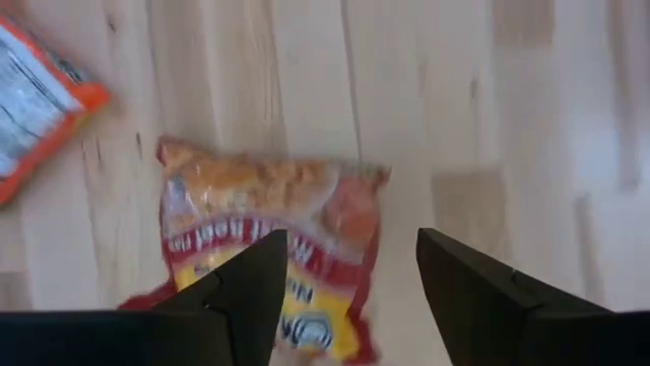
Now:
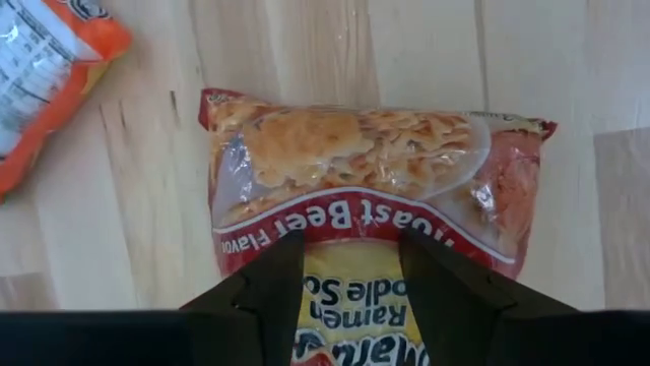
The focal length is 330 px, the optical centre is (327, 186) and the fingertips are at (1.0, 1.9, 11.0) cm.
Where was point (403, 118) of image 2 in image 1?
[287, 168]
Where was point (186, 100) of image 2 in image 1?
[148, 140]
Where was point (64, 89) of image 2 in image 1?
[56, 130]
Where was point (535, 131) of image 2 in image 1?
[366, 179]
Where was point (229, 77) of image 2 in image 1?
[181, 126]
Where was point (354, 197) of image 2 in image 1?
[248, 216]
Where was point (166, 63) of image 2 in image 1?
[134, 114]
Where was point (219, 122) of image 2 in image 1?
[168, 161]
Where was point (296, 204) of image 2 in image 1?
[210, 220]
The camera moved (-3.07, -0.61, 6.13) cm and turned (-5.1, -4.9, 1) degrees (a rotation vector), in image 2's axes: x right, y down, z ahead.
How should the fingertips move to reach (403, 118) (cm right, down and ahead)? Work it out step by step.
Same point in image 1: (287, 168)
Lens distortion: small
Corrected for the turn = (287, 168) rotated by (5.1, 4.9, -1) degrees = (315, 139)
Parallax in x = 315 - 403 = -88 px
Pixels from centre = 315 - 327 = -12 px
Depth = (focal length * move right - pixels from centre * move ahead) / parallax = (330 * (-3.07) - (-12) * 6.13) / (-88) = (-1013.1 - (-73.56)) / (-88) = -939.54 / (-88) = 10.7 cm
Right of the camera = (x - centre x) * depth / focal length = (403 - 327) * 10.7 / 330 = 2.5 cm
Down from the camera = (y - centre y) * depth / focal length = (118 - 186) * 10.7 / 330 = -2.2 cm
Offset = (right, down, depth) - fingertips = (2.5, -2.2, 10.7) - (1.0, 1.9, 11.0) = (1.5, -4.1, -0.3) cm
Between the fingers? no
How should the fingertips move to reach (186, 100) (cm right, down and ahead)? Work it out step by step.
Same point in image 1: (148, 140)
Lens distortion: small
Corrected for the turn = (148, 140) rotated by (5.1, 4.9, -1) degrees = (180, 115)
Parallax in y = 115 - 100 = 15 px
Pixels from centre = 115 - 186 = -71 px
Depth = (focal length * move down - pixels from centre * move ahead) / parallax = (330 * (-0.61) - (-71) * 6.13) / 15 = (-201.3 - (-435.23)) / 15 = 233.93 / 15 = 15.6 cm
Right of the camera = (x - centre x) * depth / focal length = (186 - 327) * 15.6 / 330 = -6.7 cm
Down from the camera = (y - centre y) * depth / focal length = (100 - 186) * 15.6 / 330 = -4.1 cm
Offset = (right, down, depth) - fingertips = (-6.7, -4.1, 15.6) - (1.0, 1.9, 11.0) = (-7.7, -6.0, 4.6) cm
Between the fingers? no
